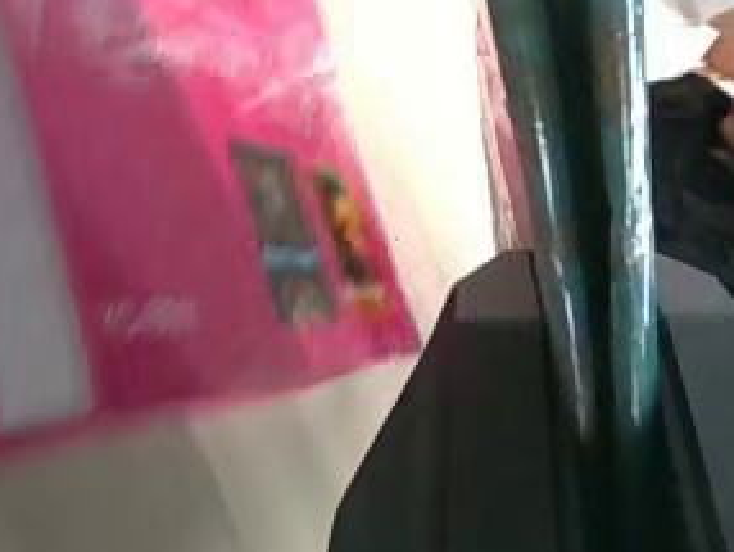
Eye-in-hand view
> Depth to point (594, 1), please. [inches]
About 2.4 inches from the camera.
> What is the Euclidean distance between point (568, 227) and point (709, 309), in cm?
roughly 1.5 centimetres
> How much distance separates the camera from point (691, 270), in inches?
It's roughly 3.1 inches from the lens.
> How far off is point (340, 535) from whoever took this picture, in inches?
It's 2.6 inches away.
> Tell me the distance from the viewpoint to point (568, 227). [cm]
Looks like 6.7 centimetres.
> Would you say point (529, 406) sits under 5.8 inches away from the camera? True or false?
true
